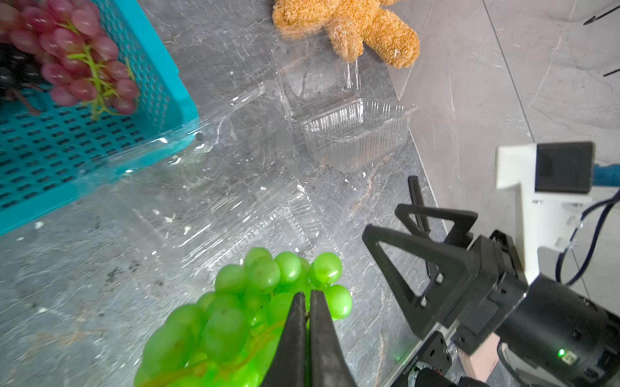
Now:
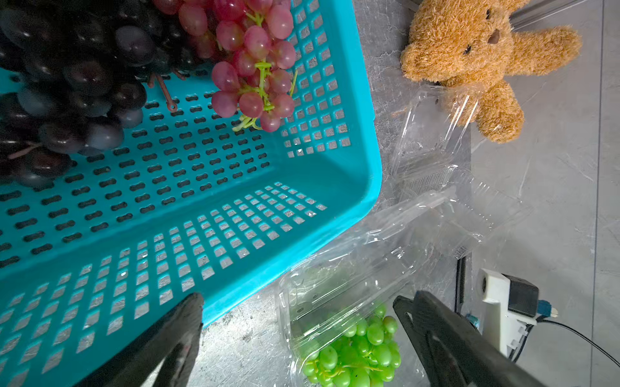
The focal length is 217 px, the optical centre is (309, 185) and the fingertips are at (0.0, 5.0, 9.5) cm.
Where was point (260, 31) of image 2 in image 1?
[62, 30]
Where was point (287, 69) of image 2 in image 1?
[116, 59]
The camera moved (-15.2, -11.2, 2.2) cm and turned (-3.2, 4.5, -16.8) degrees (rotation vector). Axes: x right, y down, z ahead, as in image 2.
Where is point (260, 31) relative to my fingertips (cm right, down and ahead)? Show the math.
In image 1: (62, 30)
Lens distortion: small
With the camera's turn undone = (62, 30) rotated by (3.2, -4.5, 16.8) degrees = (72, -84)
Parallax in x = 72 - 260 = -188 px
Pixels from centre = 72 - 309 = -237 px
Depth = (focal length * move right - pixels from centre * move ahead) / parallax = (217 * (-15.2) - (-237) * 2.2) / (-188) = (-3298.4 - (-521.4)) / (-188) = -2777 / (-188) = 14.8 cm
Right of the camera ~ -3.4 cm
Down from the camera ~ -9.9 cm
Offset = (right, down, depth) - fingertips = (-3.4, -9.9, 14.8) - (0.0, 5.0, 9.5) = (-3.4, -14.9, 5.3) cm
Between the fingers? no
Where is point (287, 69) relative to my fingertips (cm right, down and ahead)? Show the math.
In image 1: (116, 59)
Lens distortion: small
With the camera's turn undone = (116, 59) rotated by (3.2, -4.5, 16.8) degrees = (127, -28)
Parallax in x = 127 - 287 = -160 px
Pixels from centre = 127 - 309 = -182 px
Depth = (focal length * move right - pixels from centre * move ahead) / parallax = (217 * (-15.2) - (-182) * 2.2) / (-160) = (-3298.4 - (-400.4)) / (-160) = -2898 / (-160) = 18.1 cm
Right of the camera ~ -1.8 cm
Down from the camera ~ -9.1 cm
Offset = (right, down, depth) - fingertips = (-1.8, -9.1, 18.1) - (0.0, 5.0, 9.5) = (-1.8, -14.1, 8.6) cm
Between the fingers? no
